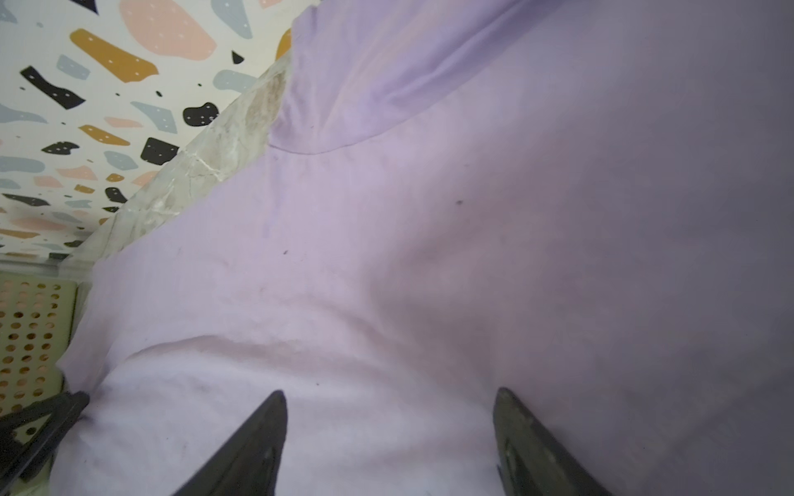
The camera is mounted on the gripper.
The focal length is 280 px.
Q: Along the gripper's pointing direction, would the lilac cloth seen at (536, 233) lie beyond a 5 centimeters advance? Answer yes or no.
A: No.
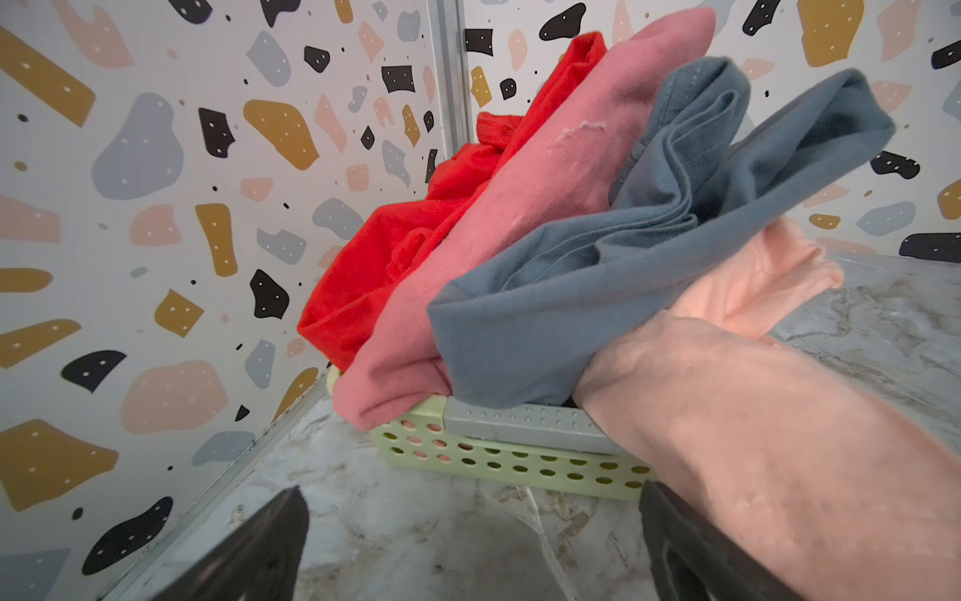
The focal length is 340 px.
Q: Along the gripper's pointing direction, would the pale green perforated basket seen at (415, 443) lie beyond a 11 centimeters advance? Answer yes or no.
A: No.
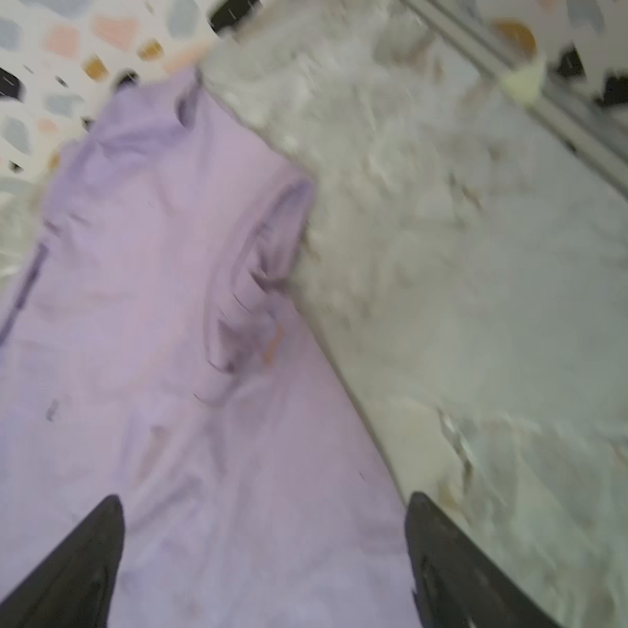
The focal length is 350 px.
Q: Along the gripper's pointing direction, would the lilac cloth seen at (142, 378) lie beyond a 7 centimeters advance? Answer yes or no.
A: Yes.
